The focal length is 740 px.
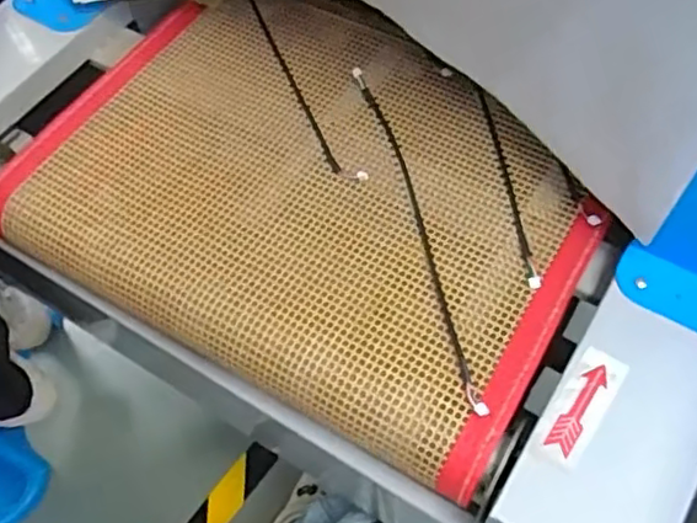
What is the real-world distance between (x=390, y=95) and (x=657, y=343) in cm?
26.4

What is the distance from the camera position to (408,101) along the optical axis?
21.76 inches

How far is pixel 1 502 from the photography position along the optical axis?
1.004 meters

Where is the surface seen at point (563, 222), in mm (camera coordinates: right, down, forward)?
(142, -26, 485)

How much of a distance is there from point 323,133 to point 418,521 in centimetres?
29.7

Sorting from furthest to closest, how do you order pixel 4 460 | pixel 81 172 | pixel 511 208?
1. pixel 4 460
2. pixel 81 172
3. pixel 511 208

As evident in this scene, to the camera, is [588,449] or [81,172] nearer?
[588,449]

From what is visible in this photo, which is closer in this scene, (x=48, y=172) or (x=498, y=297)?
(x=498, y=297)

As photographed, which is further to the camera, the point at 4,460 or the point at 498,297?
the point at 4,460

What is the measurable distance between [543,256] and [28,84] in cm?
41.6

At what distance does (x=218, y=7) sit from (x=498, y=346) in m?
0.377

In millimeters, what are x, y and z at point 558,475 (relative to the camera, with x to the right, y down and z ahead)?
(110, 112, 385)

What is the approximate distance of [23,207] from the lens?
0.537 m

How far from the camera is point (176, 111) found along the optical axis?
0.567 metres

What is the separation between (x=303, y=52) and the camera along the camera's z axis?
0.599 metres

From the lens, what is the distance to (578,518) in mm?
374

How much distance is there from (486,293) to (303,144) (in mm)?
176

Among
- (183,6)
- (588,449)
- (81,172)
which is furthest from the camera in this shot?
(183,6)

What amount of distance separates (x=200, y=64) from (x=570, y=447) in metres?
0.399

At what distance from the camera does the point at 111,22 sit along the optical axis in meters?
0.629

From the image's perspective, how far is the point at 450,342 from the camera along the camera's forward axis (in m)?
0.448

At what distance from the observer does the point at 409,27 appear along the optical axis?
0.513m

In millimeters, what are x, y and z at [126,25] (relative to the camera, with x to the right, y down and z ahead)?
(-190, -202, 638)
